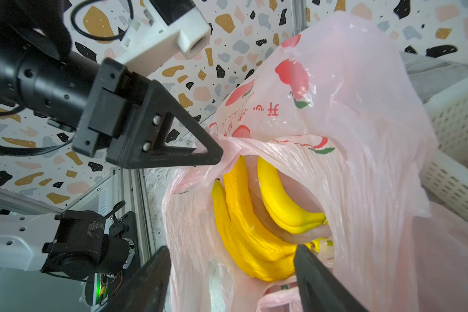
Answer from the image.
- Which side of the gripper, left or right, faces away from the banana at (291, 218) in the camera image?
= left
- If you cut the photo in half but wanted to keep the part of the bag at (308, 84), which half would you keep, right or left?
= right
